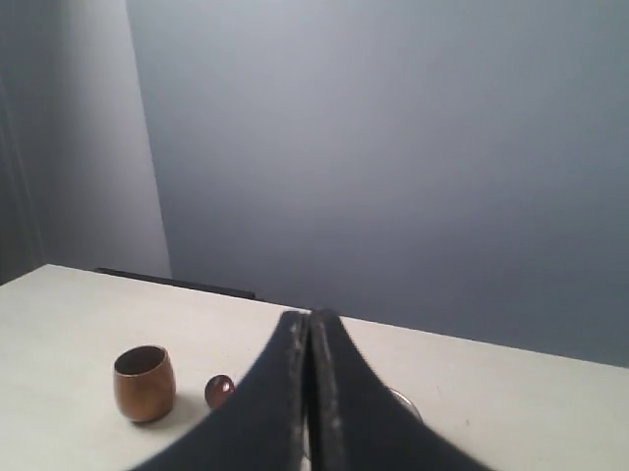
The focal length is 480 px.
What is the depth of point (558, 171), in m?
0.890
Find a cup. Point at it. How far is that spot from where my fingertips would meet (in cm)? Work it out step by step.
Where the fingertips would meet: pixel (310, 343), depth ≈ 12.0 cm
Cup: pixel (143, 383), depth ≈ 59.7 cm
Ahead = object depth - fingertip depth = 59.7 - 12.0 = 47.7 cm
Right of the fingertips ≈ -20.6 cm
Down from the fingertips ≈ 17.4 cm
Total distance = √(ahead² + right² + down²) = √(47.7² + (-20.6)² + 17.4²) = 54.8 cm
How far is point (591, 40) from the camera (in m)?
0.802
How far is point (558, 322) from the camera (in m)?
0.986
